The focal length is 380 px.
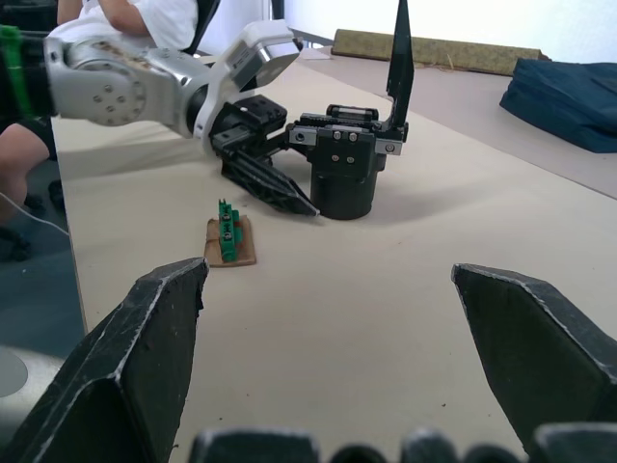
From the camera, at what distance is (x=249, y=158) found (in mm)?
275

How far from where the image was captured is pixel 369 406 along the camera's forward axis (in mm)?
154

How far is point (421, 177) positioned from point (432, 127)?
0.14 m

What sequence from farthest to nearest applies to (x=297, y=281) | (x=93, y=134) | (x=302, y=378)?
(x=93, y=134), (x=297, y=281), (x=302, y=378)

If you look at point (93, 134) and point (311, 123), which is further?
point (93, 134)

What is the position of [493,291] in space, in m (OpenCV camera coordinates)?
(0.041, 0.015, 0.086)

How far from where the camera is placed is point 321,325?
7.42 inches

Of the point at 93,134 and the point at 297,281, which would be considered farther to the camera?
the point at 93,134

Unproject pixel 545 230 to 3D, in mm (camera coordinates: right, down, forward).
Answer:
(163, 2, 265)

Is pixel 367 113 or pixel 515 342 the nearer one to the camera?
pixel 515 342

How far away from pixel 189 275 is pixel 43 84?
0.26m

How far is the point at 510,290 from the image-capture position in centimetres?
7.9

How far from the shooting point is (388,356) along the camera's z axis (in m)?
0.17

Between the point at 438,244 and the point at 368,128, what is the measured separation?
88 mm

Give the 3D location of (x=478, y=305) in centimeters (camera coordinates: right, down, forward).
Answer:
(4.0, 1.9, 9.2)

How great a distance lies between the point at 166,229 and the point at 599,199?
336 mm

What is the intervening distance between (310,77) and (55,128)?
362 mm

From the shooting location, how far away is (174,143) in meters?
0.37

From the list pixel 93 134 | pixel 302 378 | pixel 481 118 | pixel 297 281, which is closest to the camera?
pixel 302 378

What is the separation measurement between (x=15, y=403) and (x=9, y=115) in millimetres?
222

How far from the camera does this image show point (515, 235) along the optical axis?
258 millimetres

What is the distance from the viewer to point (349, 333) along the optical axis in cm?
18.5

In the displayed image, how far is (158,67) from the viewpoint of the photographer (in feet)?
0.94
